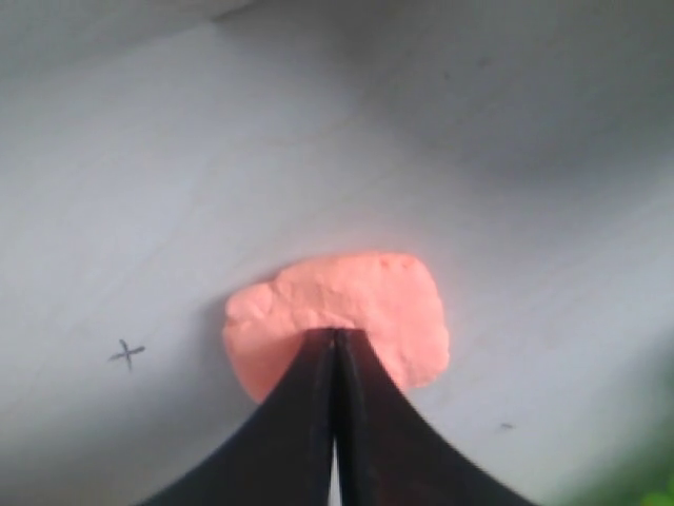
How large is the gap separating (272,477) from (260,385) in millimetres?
65

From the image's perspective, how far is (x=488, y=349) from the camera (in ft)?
0.446

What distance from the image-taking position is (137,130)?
11.7cm

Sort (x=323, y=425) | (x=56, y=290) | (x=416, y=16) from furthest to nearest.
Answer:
(x=56, y=290) > (x=416, y=16) > (x=323, y=425)

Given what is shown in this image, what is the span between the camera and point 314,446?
0.233 ft

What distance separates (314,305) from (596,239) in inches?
2.74

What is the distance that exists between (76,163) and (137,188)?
0.014 metres

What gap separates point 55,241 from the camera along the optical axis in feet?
0.412

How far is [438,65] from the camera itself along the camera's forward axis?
0.112 meters

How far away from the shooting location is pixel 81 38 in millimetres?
110

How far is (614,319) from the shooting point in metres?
0.133

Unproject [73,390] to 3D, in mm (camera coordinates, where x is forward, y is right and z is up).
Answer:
(140, -70, -43)

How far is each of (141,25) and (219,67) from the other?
0.018 meters

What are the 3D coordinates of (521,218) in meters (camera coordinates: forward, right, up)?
(0.124, 0.044, 0.003)

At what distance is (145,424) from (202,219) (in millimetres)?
62

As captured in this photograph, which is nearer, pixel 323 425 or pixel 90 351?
pixel 323 425

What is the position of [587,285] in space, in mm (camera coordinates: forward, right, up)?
(130, 63, -14)

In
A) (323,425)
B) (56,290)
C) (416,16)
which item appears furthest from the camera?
(56,290)

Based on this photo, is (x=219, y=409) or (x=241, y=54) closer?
(x=241, y=54)

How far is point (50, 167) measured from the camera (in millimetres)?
119

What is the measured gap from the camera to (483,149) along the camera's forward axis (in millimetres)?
119

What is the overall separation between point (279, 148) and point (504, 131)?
0.051 meters

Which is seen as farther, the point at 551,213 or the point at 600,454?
the point at 600,454
